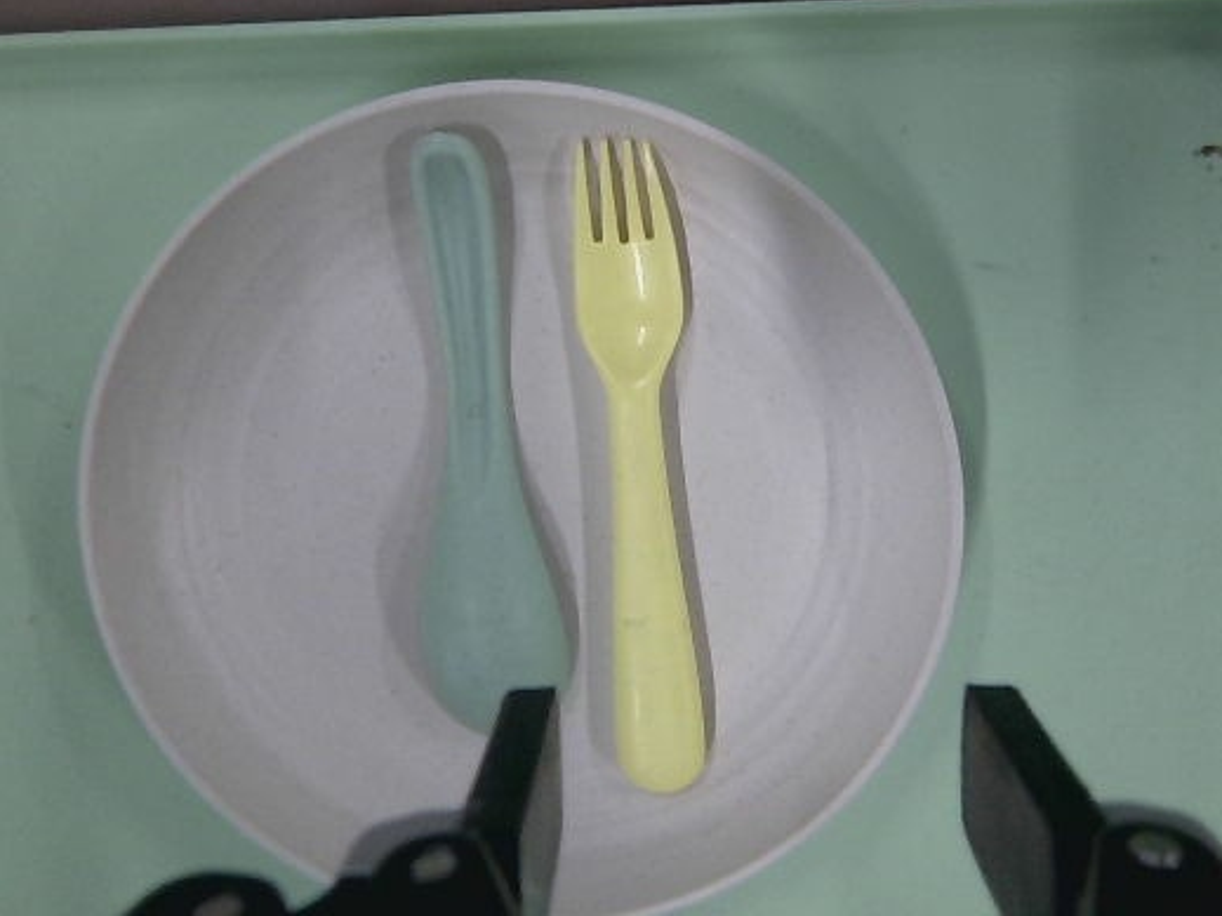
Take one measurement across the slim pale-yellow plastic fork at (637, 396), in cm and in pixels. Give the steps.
Physical size: about 16.1 cm
Opposite edges: (616, 141), (670, 788)
Apparent size = sqrt((670 - 616)^2 + (788 - 141)^2) = 649 px
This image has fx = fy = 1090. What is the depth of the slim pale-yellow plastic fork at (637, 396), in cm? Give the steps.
Distance from the camera = focal length * physical size / apparent size = 1090 * 16.1 / 649 = 27.0 cm
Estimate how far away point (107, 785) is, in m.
0.28
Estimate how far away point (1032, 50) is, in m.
0.26
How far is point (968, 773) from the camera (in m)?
0.15
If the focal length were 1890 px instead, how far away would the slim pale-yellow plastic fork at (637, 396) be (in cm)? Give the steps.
Distance from the camera = focal length * physical size / apparent size = 1890 * 16.1 / 649 = 46.9 cm
